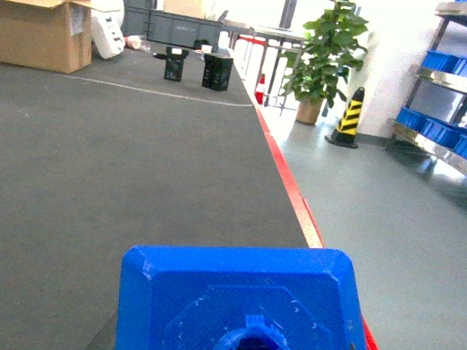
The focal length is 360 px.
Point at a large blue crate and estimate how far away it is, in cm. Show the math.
Pixel: (239, 339)
Opposite edges: (116, 337), (363, 337)
Apparent size = 363 - 116 = 247 px
Actual size: about 4.5 cm
Distance = focal length * actual size / apparent size = 360 * 4.5 / 247 = 6.6 cm
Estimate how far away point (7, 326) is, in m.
0.366
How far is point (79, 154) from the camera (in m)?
0.774
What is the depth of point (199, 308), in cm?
6.4
